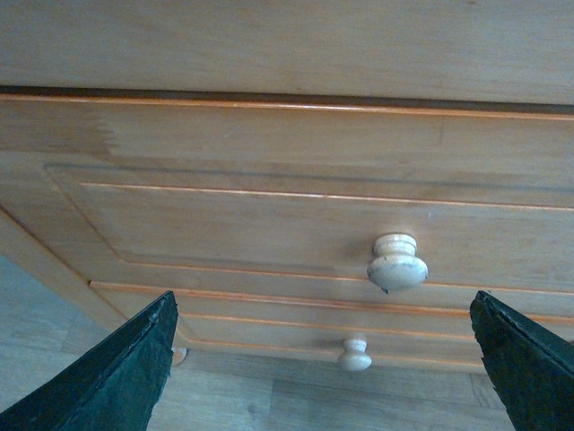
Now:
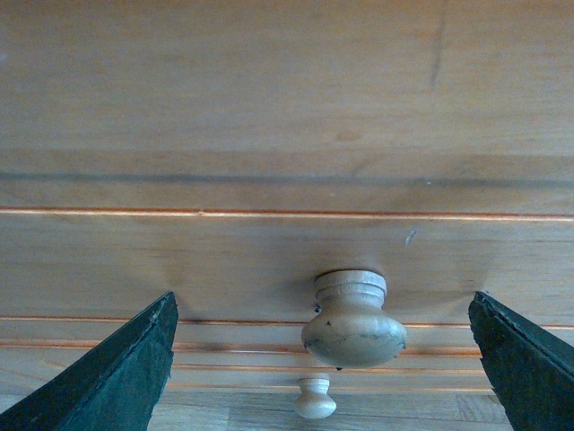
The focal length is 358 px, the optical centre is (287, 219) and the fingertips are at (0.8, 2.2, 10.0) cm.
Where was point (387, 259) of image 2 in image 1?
[417, 227]
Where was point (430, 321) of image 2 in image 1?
[442, 280]
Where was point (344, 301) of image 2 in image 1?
[393, 249]
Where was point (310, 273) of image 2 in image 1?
[372, 236]
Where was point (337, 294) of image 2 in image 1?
[389, 246]
